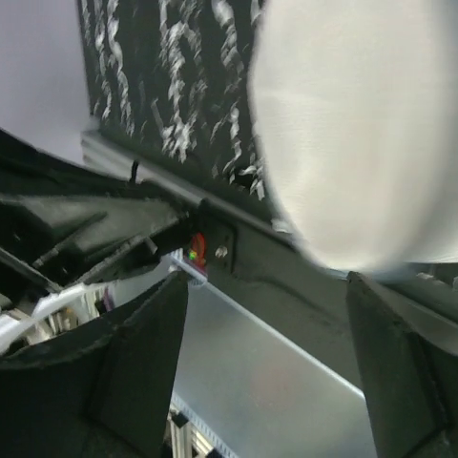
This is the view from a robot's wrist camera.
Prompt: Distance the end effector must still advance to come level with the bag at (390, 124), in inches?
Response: It's 2.9 inches.

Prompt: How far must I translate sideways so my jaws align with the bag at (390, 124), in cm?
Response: 6.1 centimeters right, more or less.

